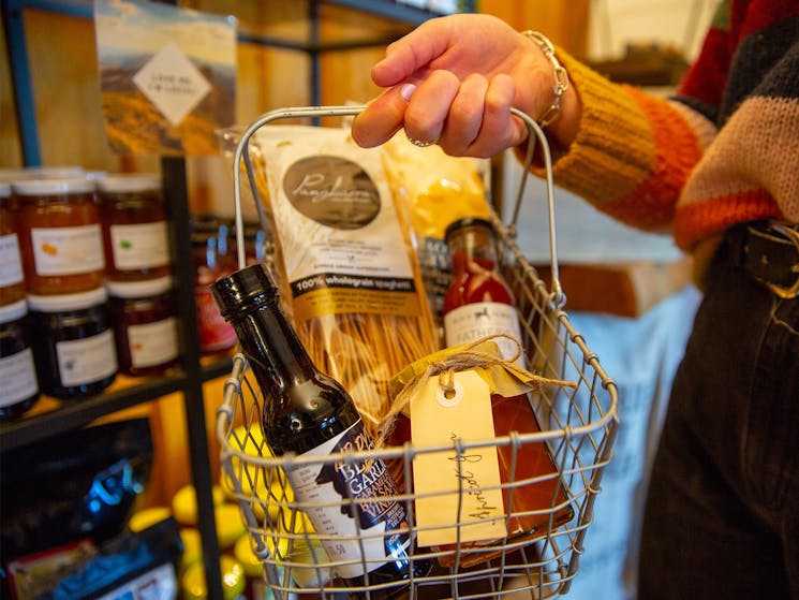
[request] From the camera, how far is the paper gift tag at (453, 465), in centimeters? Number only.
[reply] 38.4
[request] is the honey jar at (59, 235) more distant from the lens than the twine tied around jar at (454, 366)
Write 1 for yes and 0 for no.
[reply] 1
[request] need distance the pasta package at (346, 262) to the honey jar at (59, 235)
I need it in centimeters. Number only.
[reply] 27.8
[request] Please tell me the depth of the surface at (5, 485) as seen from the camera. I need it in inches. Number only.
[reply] 26.6
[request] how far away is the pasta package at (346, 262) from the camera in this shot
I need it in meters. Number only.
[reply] 0.502
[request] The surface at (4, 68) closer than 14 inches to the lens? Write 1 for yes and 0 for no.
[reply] 0
